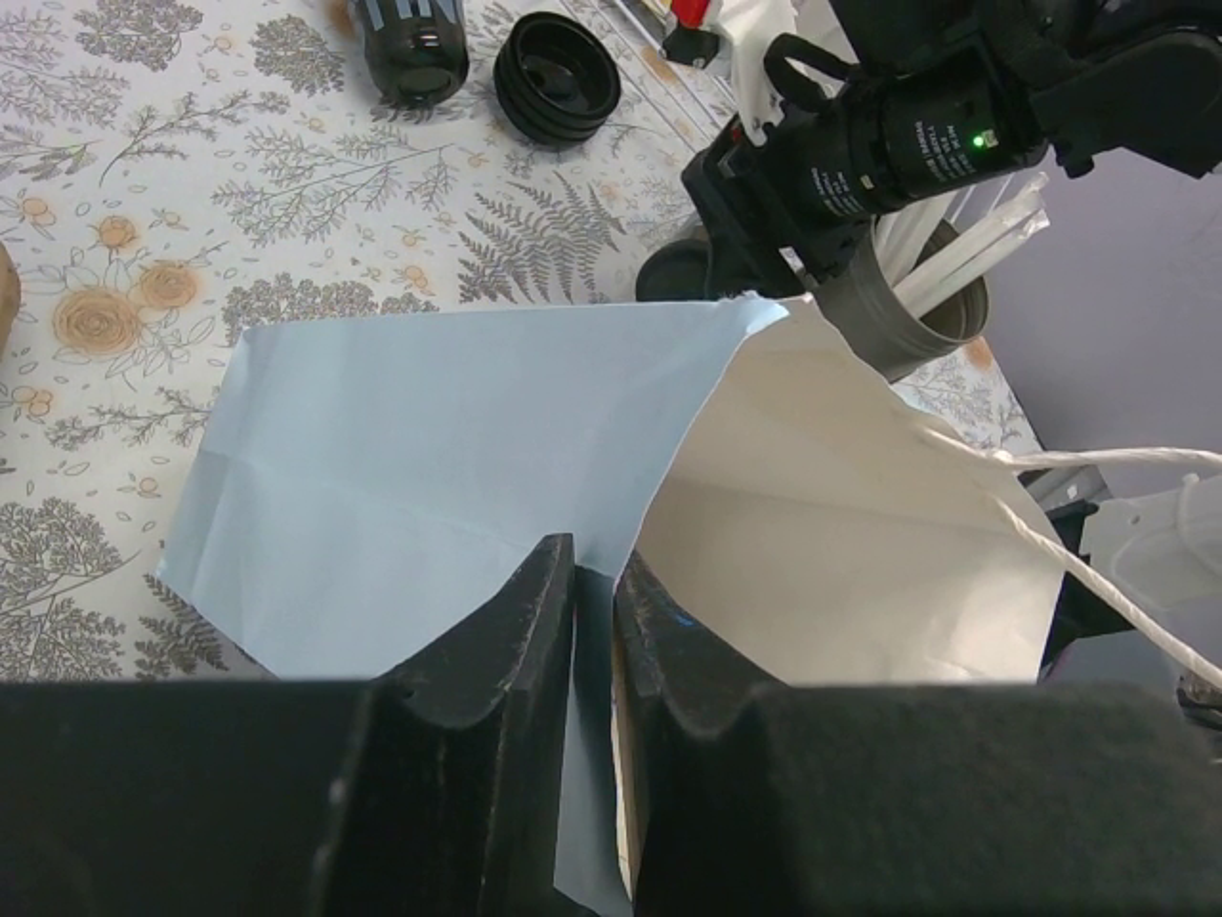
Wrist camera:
- required jaw opening for the black lid at [554, 75]: 0.08 metres
- 3D distance between the grey holder at [898, 342] and the black lid at [554, 75]: 0.31 metres
- the grey holder at [898, 342] vs the black lid at [554, 75] farther: the black lid
